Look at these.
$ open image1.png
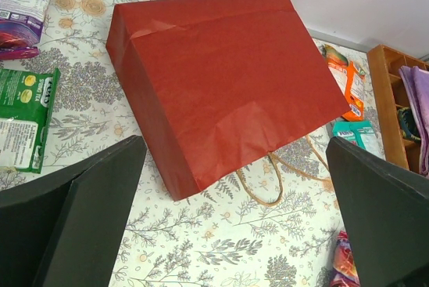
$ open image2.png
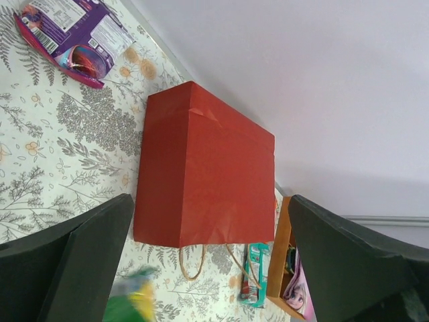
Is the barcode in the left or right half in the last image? left
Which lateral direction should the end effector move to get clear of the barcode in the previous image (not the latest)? right
